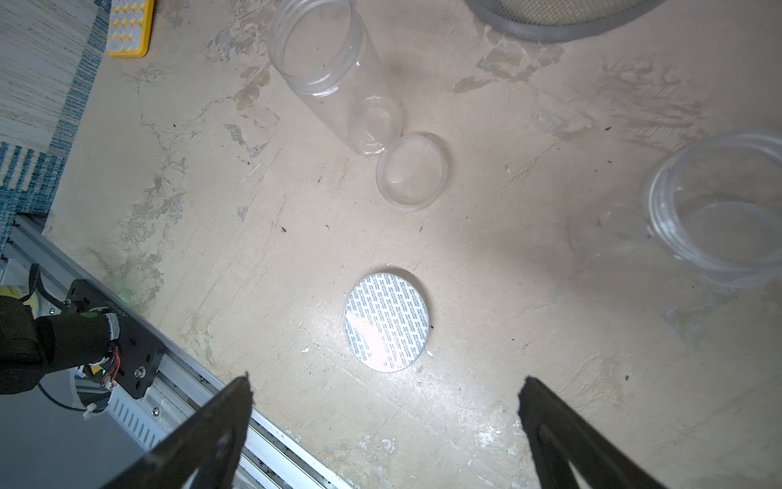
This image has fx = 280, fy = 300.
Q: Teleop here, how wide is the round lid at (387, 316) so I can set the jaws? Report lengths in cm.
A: Looks like 8.1 centimetres.
